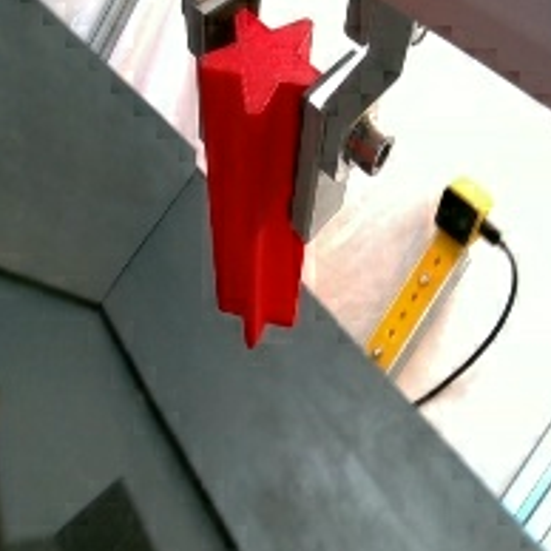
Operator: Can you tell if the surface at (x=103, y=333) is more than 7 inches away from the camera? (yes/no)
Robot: yes
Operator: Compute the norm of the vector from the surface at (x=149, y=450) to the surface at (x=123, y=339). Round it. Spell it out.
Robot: four inches
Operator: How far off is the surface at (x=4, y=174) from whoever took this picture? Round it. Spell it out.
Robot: fourteen inches
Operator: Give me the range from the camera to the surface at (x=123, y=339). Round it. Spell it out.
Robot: seventeen inches
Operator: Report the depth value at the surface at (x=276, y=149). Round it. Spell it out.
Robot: five inches
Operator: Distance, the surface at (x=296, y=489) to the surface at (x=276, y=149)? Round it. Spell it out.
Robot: twelve inches
